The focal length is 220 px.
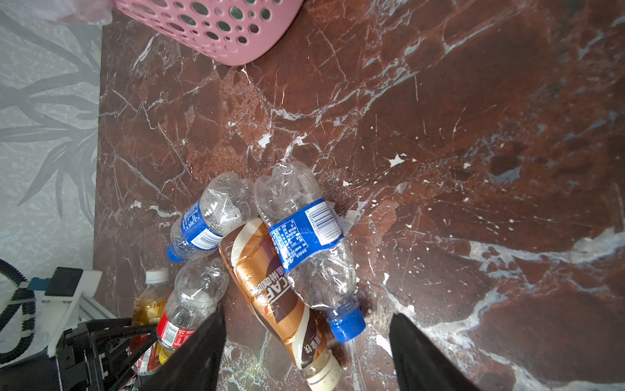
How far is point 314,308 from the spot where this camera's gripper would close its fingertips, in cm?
11.2

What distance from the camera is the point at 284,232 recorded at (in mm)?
196

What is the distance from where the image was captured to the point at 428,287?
0.601ft

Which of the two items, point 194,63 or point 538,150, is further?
point 194,63

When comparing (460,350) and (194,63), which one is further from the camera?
(194,63)

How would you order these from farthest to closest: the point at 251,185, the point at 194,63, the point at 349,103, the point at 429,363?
1. the point at 194,63
2. the point at 251,185
3. the point at 349,103
4. the point at 429,363

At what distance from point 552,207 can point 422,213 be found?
77 millimetres

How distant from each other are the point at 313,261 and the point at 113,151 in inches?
21.75

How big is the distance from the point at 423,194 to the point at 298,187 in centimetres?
10.9

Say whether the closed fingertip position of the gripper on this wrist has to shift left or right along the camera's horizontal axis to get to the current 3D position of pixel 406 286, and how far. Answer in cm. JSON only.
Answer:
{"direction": "right", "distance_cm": 9.0}

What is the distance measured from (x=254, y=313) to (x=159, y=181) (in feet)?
1.033

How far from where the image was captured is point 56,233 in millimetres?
551

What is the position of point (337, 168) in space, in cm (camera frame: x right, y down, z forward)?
(3.4, -2.7, 22.5)

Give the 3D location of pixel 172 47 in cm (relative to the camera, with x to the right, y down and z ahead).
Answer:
(-23.1, -24.6, 38.4)

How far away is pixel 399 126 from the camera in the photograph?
0.196 m

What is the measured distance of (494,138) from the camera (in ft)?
0.535

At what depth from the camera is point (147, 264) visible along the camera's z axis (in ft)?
1.361

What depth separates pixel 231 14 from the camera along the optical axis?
0.211 m

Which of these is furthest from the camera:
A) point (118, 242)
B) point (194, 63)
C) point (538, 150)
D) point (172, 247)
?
point (118, 242)

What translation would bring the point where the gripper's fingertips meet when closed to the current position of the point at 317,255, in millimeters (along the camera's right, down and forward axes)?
(13, 0, 109)

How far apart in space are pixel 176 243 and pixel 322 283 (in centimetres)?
18.3

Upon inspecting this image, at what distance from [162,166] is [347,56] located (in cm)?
35.1

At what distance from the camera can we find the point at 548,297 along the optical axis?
0.148 metres

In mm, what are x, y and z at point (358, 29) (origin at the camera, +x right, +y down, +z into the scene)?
(53, -154, 216)

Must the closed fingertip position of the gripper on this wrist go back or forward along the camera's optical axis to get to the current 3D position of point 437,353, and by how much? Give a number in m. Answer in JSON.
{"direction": "back", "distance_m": 0.025}

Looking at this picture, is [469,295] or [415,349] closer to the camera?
[415,349]

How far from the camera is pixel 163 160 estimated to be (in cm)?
39.3
